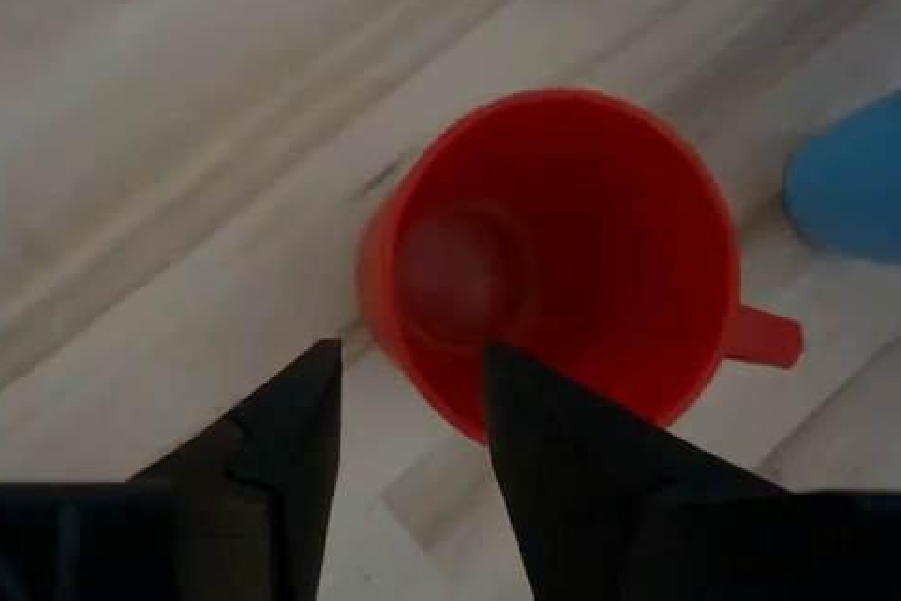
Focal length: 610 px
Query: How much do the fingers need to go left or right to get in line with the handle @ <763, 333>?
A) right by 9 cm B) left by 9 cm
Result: A
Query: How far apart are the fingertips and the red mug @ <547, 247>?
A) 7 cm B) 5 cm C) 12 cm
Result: C
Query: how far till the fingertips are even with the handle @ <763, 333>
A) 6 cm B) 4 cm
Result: B
